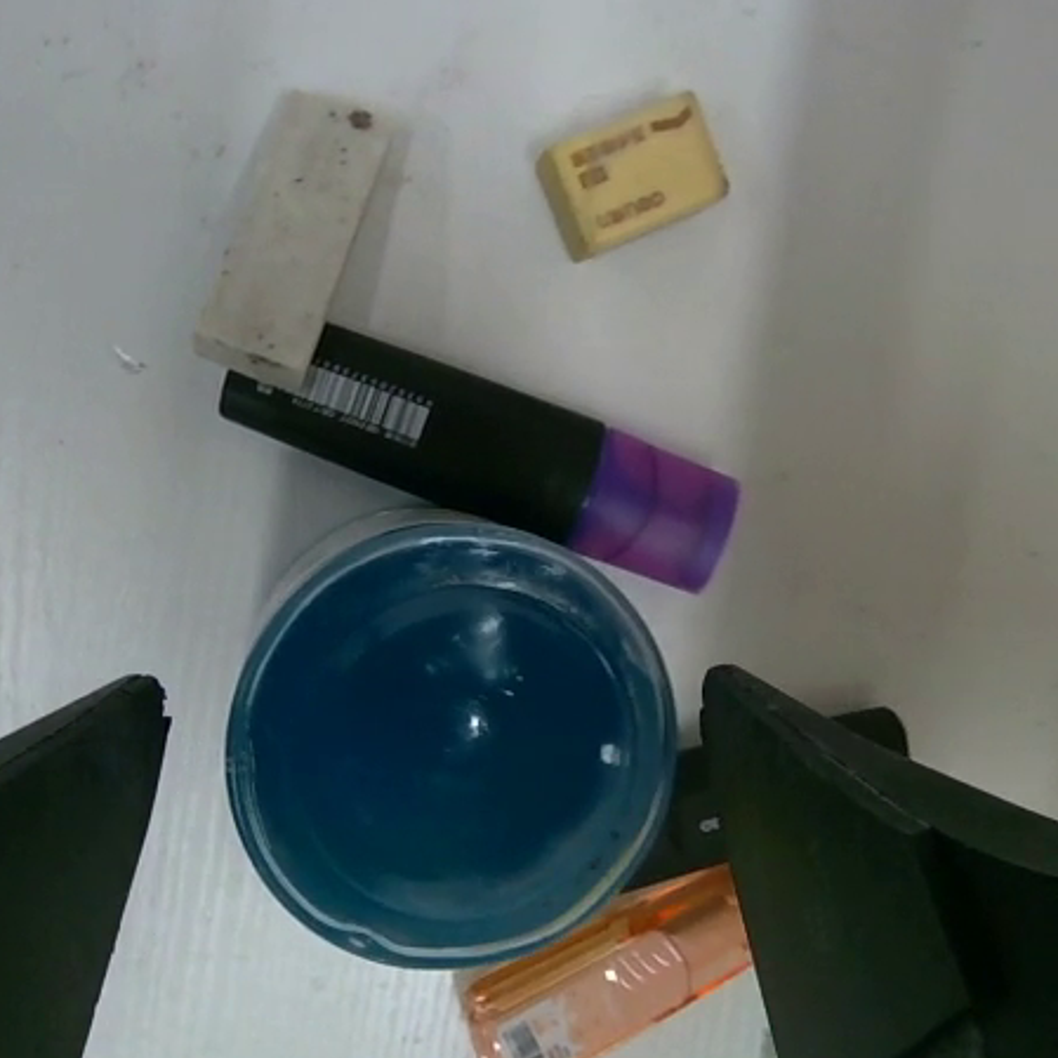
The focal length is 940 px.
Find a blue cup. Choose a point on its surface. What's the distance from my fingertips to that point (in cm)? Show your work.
Where the fingertips would meet: at (431, 693), depth ≈ 14.9 cm
Blue cup: at (451, 717), depth ≈ 13.0 cm
Ahead = object depth - fingertip depth = 13.0 - 14.9 = -1.9 cm
Right of the fingertips ≈ 0.3 cm
Down from the fingertips ≈ 0.1 cm
Total distance = √(ahead² + right² + down²) = √((-1.9)² + 0.3² + 0.1²) = 1.9 cm
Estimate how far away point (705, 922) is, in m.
0.204
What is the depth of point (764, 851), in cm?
11.9
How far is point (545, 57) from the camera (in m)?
0.188
